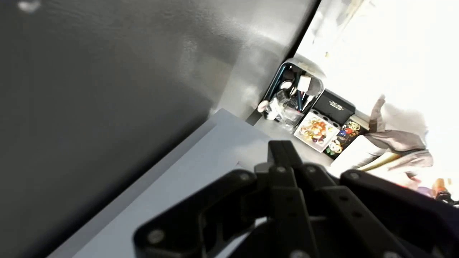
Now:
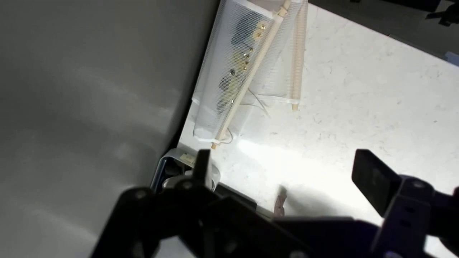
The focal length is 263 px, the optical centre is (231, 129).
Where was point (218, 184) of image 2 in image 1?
[325, 89]
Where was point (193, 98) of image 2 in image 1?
[316, 12]
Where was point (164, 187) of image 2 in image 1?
[280, 88]
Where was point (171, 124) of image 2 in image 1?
[294, 35]
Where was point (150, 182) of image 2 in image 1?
[270, 84]
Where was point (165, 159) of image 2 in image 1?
[285, 65]
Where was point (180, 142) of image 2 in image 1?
[297, 52]
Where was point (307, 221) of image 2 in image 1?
on the gripper
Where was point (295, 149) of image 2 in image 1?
[402, 59]
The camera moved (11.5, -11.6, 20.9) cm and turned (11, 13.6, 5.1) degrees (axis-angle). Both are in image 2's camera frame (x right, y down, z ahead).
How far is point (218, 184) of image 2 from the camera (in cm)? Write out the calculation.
In image 1: (325, 89)
Lens distortion: small
With the camera's turn undone = (325, 89) rotated by (-11, -13.6, -5.1) degrees = (257, 136)
Shift in y = 136 - 184 = -48 px
Pixels from centre = 136 - 129 = 7 px
Depth = (focal length × move down - pixels from centre × move ahead) / shift = (263 × (-11.6) - 7 × 20.9) / (-48) = (-3050.8 - 146.3) / (-48) = -3197.1 / (-48) = 66.6 cm
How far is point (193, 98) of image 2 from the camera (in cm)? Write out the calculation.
In image 1: (316, 12)
Lens distortion: small
With the camera's turn undone = (316, 12) rotated by (-11, -13.6, -5.1) degrees = (240, 68)
Shift in x = 240 - 193 = 47 px
Pixels from centre = 240 - 231 = 9 px
Depth = (focal length × move right - pixels from centre × move ahead) / shift = (263 × 11.5 - 9 × 20.9) / 47 = (3024.5 - 188.1) / 47 = 2836.4 / 47 = 60.3 cm
